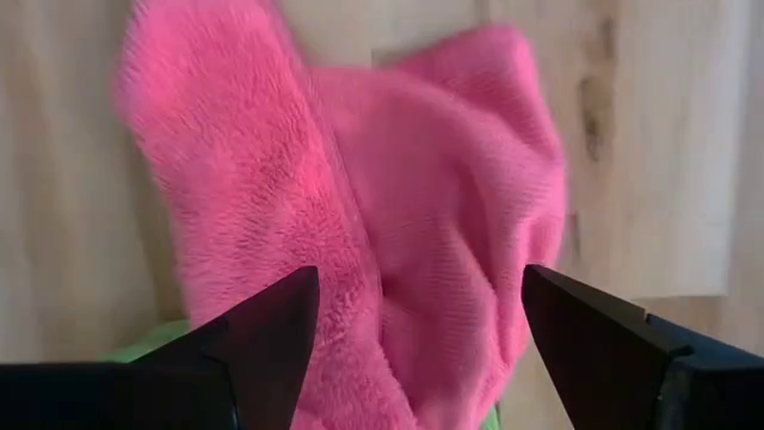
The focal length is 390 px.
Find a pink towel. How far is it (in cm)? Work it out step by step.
Pixel: (395, 239)
Edges: (171, 215), (565, 215)
Span in the image = 565 - 171 = 394 px
Actual span ≈ 13.4 cm
Distance from the camera = focal length * actual span / span in the image = 390 * 13.4 / 394 = 13.3 cm
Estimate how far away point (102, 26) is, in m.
0.142
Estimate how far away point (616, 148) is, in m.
0.141
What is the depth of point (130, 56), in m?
0.124
